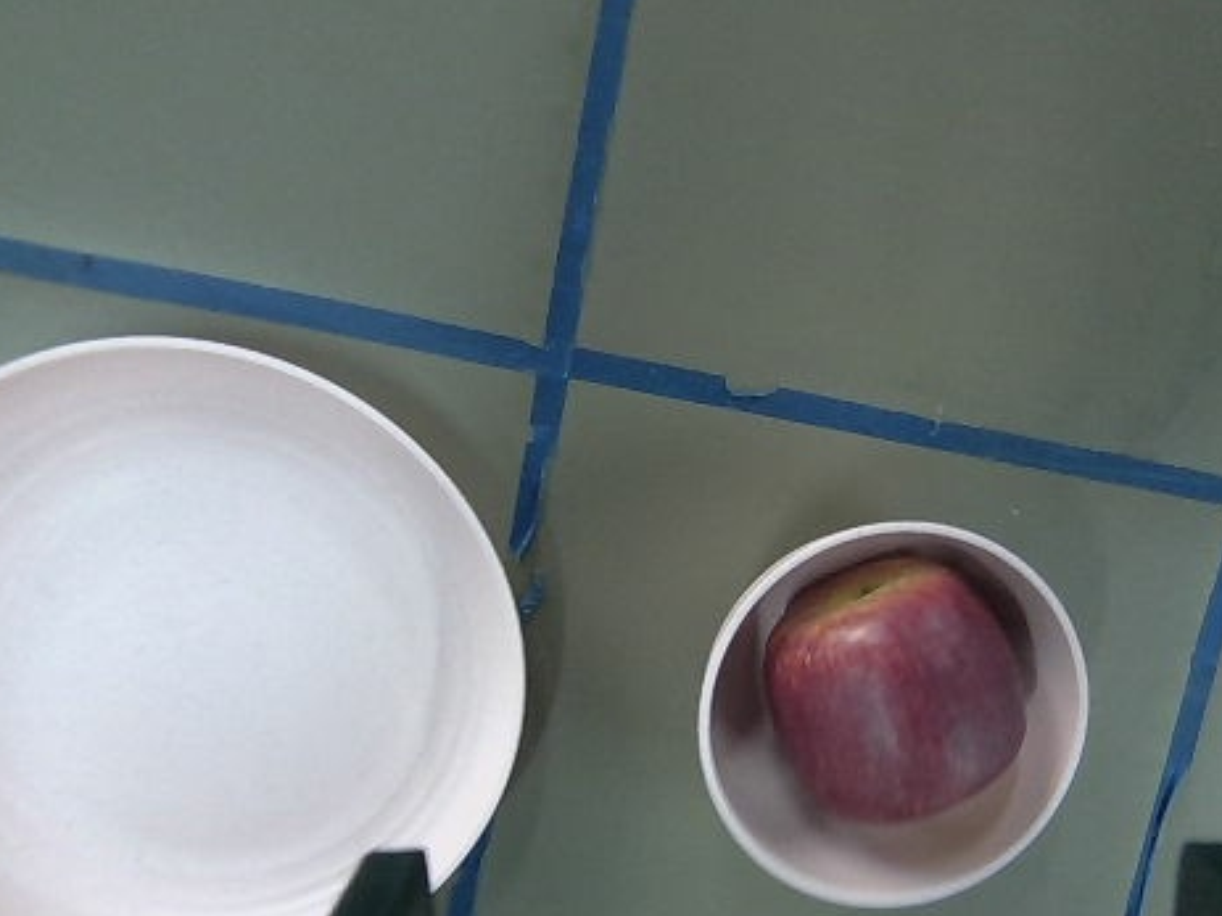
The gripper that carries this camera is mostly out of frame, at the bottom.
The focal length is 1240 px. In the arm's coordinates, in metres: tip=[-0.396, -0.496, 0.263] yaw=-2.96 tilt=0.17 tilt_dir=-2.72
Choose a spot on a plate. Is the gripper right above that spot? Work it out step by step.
Plate: pixel (188, 650)
Going straight down, the gripper lands at: (640, 575)
Offset right in the image ≈ -0.138 m
Offset up in the image ≈ -0.017 m
Image right, in the arm's axes = (cos(yaw), sin(yaw)) = (cos(-2.96), sin(-2.96)) = (-0.984, -0.181)
Image up, in the arm's axes = (-sin(yaw), cos(yaw)) = (0.181, -0.984)
Move = offset right × image right + offset up × image up = -0.138 × (-0.984, -0.181) + (-0.017) × (0.181, -0.984) = (0.133, 0.042) m
New position = tip + move = (-0.396, -0.496) + (0.133, 0.042) = (-0.263, -0.454) m
Length of the move = √(0.133² + 0.042²) = 0.139 m
Lined up (within 0.02 m)? 0.139 ≥ 0.02, so no
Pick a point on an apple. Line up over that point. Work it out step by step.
Apple: pixel (890, 661)
Going straight down, the gripper lands at: (640, 575)
Offset right in the image ≈ 0.066 m
Offset up in the image ≈ -0.017 m
Image right, in the arm's axes = (cos(yaw), sin(yaw)) = (cos(-2.96), sin(-2.96)) = (-0.984, -0.181)
Image up, in the arm's axes = (-sin(yaw), cos(yaw)) = (0.181, -0.984)
Move = offset right × image right + offset up × image up = 0.066 × (-0.984, -0.181) + (-0.017) × (0.181, -0.984) = (-0.068, 0.005) m
New position = tip + move = (-0.396, -0.496) + (-0.068, 0.005) = (-0.464, -0.491) m
Length of the move = √((-0.068)² + 0.005²) = 0.068 m
Lined up before the move (within 0.02 m)? 0.068 ≥ 0.02, so no
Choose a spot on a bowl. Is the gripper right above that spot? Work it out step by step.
Bowl: pixel (843, 861)
Going straight down, the gripper lands at: (640, 575)
Offset right in the image ≈ 0.059 m
Offset up in the image ≈ -0.088 m
Image right, in the arm's axes = (cos(yaw), sin(yaw)) = (cos(-2.96), sin(-2.96)) = (-0.984, -0.181)
Image up, in the arm's axes = (-sin(yaw), cos(yaw)) = (0.181, -0.984)
Move = offset right × image right + offset up × image up = 0.059 × (-0.984, -0.181) + (-0.088) × (0.181, -0.984) = (-0.074, 0.076) m
New position = tip + move = (-0.396, -0.496) + (-0.074, 0.076) = (-0.470, -0.420) m
Length of the move = √((-0.074)² + 0.076²) = 0.106 m
Lined up (within 0.02 m)? 0.106 ≥ 0.02, so no
